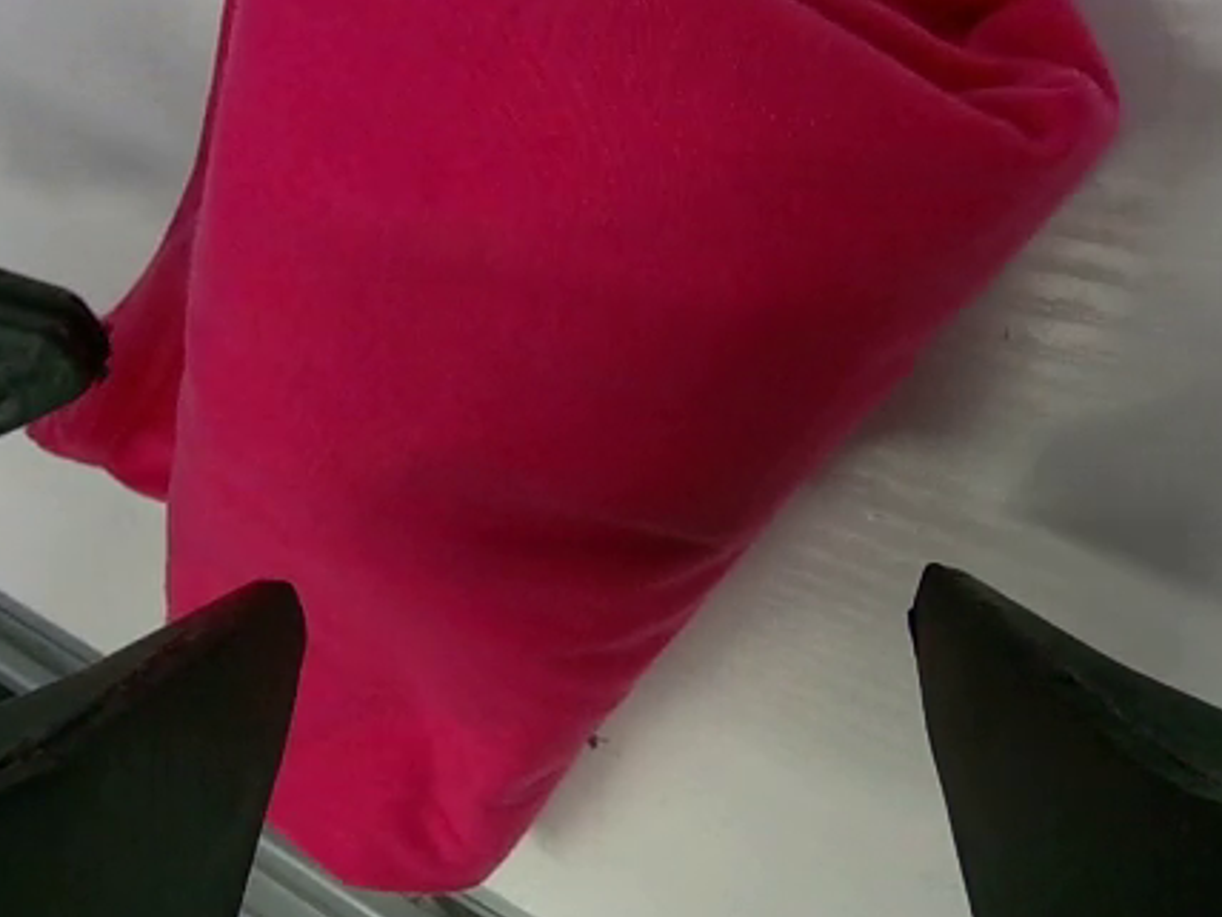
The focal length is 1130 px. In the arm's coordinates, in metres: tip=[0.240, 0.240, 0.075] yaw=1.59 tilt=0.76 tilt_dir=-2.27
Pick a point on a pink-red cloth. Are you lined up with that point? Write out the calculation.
Pink-red cloth: at (649, 87)
Going straight down, the gripper lands at: (658, 562)
Offset right in the image ≈ 0.011 m
Offset up in the image ≈ 0.065 m
Image right, in the arm's axes = (cos(yaw), sin(yaw)) = (cos(1.59), sin(1.59)) = (-0.019, 1.000)
Image up, in the arm's axes = (-sin(yaw), cos(yaw)) = (-1.000, -0.019)
Move = offset right × image right + offset up × image up = 0.011 × (-0.019, 1.000) + 0.065 × (-1.000, -0.019) = (-0.065, 0.010) m
Target = tip + move = (0.240, 0.240) + (-0.065, 0.010) = (0.175, 0.250) m
Length of the move = √((-0.065)² + 0.010²) = 0.066 m
Lined up (within 0.02 m)? 0.066 ≥ 0.02, so no
